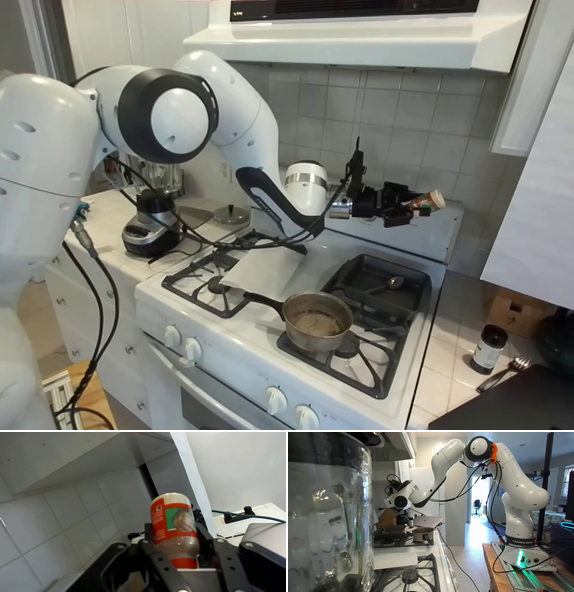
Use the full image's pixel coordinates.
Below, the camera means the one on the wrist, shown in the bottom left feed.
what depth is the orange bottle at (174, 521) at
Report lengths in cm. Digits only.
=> 14.7
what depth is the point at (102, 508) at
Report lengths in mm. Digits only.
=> 613
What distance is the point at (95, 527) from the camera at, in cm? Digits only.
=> 55.7
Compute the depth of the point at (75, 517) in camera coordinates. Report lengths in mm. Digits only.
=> 493
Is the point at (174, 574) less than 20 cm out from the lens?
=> yes
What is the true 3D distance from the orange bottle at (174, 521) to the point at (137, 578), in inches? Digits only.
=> 15.2
